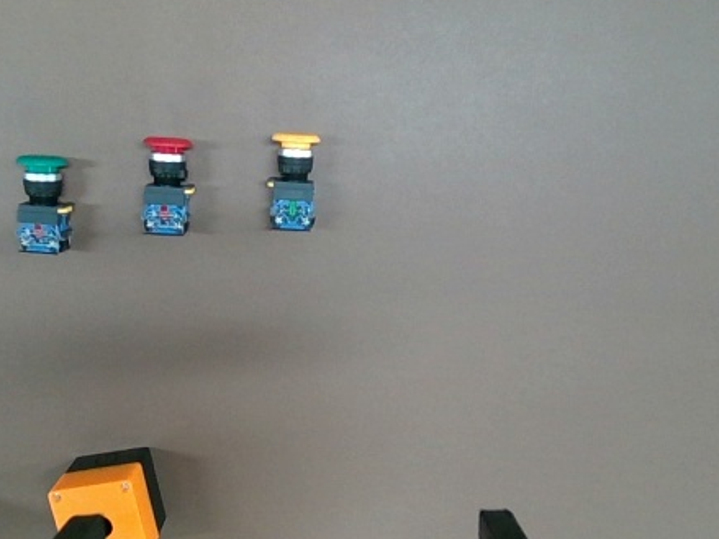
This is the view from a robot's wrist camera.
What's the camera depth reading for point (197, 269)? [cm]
54.7 cm
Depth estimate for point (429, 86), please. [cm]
53.2 cm
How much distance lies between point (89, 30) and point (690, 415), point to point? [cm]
63.2 cm
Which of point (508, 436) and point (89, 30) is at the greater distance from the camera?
point (508, 436)
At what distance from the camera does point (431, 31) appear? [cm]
52.4 cm
